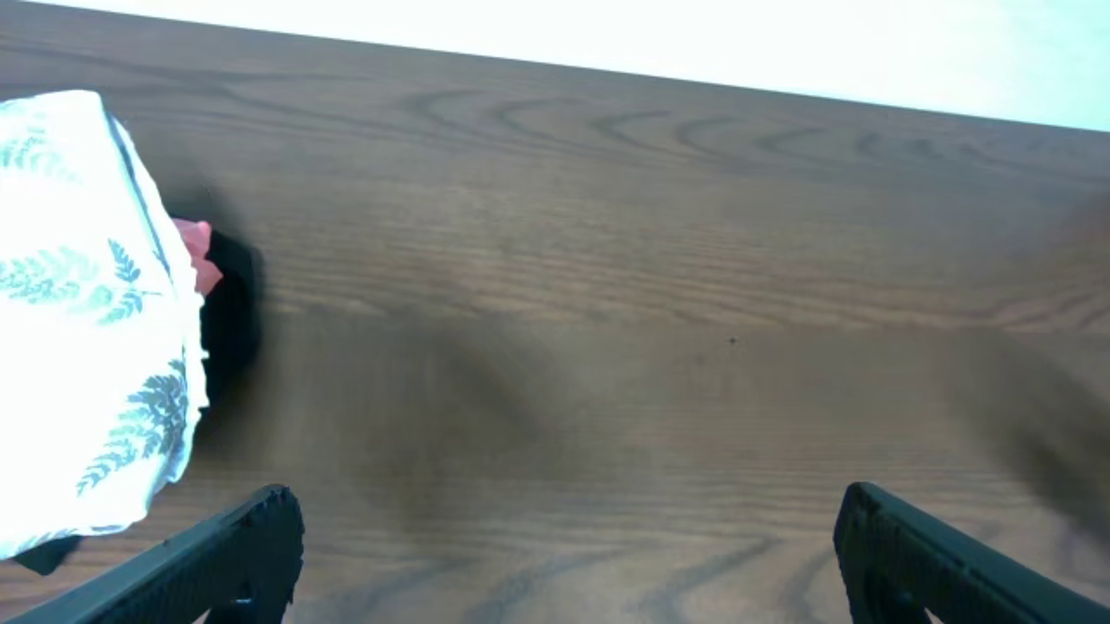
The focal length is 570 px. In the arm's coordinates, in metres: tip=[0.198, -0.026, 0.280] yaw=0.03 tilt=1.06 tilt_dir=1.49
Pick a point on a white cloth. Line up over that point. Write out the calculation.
White cloth: pixel (101, 371)
Spot straight below the gripper: below the picture
Error right in the picture ≈ -0.173 m
Error up in the picture ≈ 0.089 m
Picture right, in the arm's axes = (cos(yaw), sin(yaw)) = (cos(0.03), sin(0.03)) = (1.000, 0.030)
Picture up, in the arm's axes = (-sin(yaw), cos(yaw)) = (-0.030, 1.000)
Move = error right × picture right + error up × picture up = -0.173 × (1.000, 0.030) + 0.089 × (-0.030, 1.000) = (-0.176, 0.084) m
Target = tip + move = (0.198, -0.026) + (-0.176, 0.084) = (0.022, 0.058) m
Length of the move = √((-0.176)² + 0.084²) = 0.195 m
Lined up already (within 0.02 m)? 0.195 ≥ 0.02, so no
